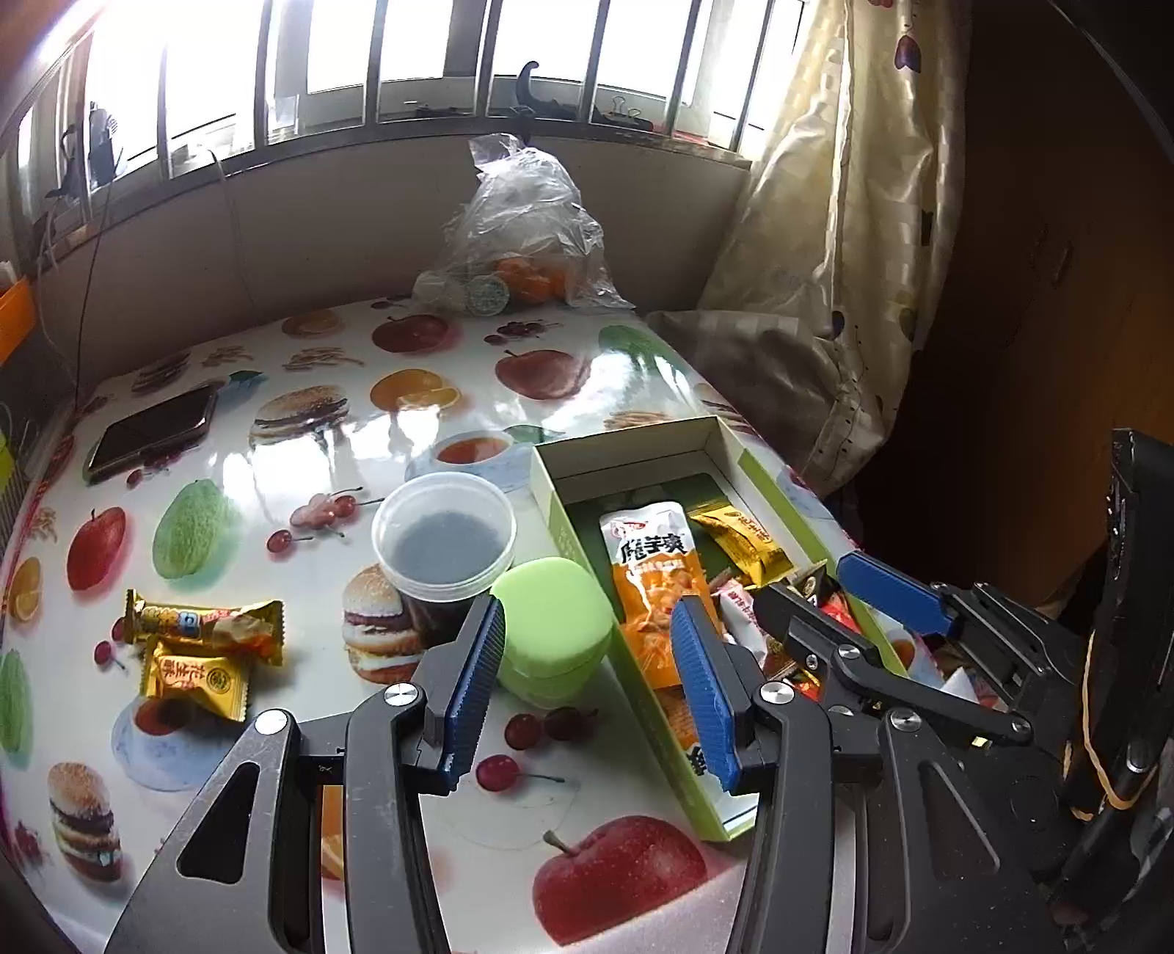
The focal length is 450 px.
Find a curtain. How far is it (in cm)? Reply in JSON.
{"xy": [829, 219], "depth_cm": 50.3}
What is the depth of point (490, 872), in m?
0.148
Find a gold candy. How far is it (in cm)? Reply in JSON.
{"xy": [742, 543], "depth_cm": 26.6}
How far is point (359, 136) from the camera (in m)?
0.357
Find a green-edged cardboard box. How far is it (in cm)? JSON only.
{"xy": [557, 505], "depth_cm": 25.2}
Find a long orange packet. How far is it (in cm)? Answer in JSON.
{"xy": [652, 579], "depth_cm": 24.6}
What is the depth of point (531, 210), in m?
0.385
